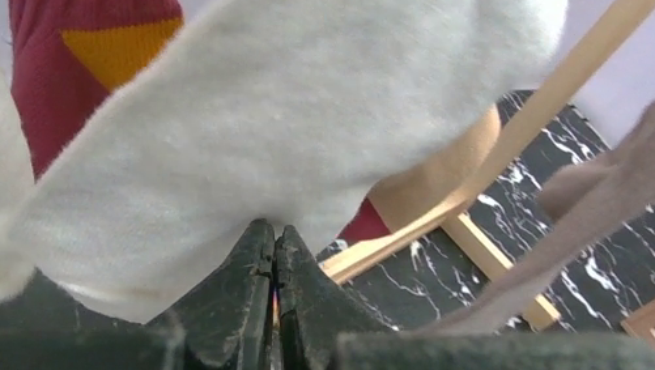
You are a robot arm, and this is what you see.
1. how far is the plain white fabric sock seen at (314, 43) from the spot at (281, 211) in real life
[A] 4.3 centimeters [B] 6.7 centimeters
A
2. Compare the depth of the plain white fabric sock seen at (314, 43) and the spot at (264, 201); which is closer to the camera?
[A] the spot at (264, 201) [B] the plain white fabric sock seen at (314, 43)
B
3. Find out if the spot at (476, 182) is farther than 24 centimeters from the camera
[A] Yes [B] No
A
